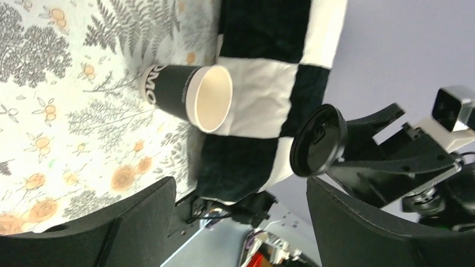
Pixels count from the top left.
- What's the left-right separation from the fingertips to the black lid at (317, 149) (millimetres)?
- 83 millimetres right
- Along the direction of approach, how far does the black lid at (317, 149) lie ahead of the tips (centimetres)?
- Around 10.2 centimetres
